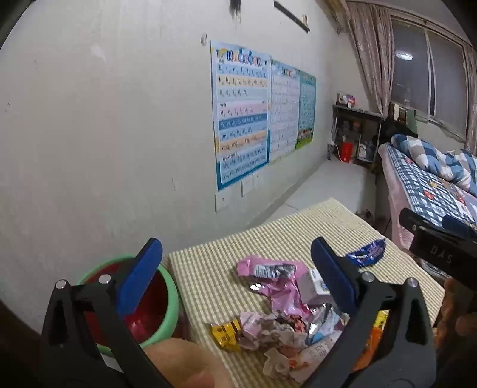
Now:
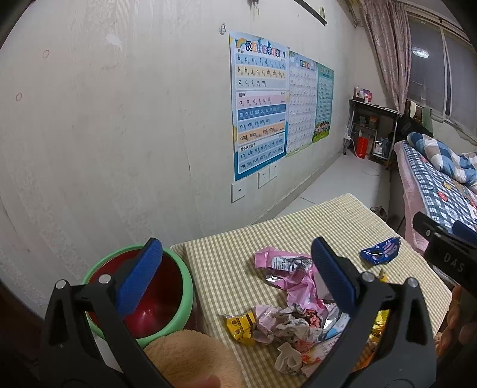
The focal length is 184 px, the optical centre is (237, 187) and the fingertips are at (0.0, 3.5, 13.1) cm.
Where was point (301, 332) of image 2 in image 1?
[285, 338]
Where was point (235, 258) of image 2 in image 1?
[219, 268]
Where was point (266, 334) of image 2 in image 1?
[251, 340]
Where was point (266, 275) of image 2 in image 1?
[249, 282]
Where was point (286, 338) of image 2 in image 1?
[272, 344]
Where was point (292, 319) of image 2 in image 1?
[277, 325]
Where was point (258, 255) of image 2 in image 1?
[241, 263]
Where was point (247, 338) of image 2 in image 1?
[233, 345]
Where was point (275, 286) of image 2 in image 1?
[259, 293]
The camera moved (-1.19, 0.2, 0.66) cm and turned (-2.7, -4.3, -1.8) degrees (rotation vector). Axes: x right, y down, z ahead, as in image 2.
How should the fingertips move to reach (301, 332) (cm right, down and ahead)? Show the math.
In image 1: (285, 338)
Lens distortion: too large to triangulate
Depth by eye ≈ 17.1 cm
Right of the camera ≈ 8.2 cm
Down from the camera ≈ 18.6 cm
Offset = (right, down, depth) − fingertips = (8.2, 18.6, 17.1) − (0.0, 3.5, 13.1) = (8.2, 15.1, 4.0) cm
Between the fingers? no
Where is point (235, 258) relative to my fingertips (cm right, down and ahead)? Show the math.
In image 1: (219, 268)
Lens distortion: small
Without the rotation = (219, 268) rotated by (2.7, 4.3, 1.8) degrees = (231, 257)
Parallax in x = 231 − 235 = -4 px, too small to triangulate
Depth by eye ≈ 37.1 cm
Right of the camera ≈ -0.4 cm
Down from the camera ≈ 15.1 cm
Offset = (right, down, depth) − fingertips = (-0.4, 15.1, 37.1) − (0.0, 3.5, 13.1) = (-0.4, 11.6, 24.0) cm
Between the fingers? no
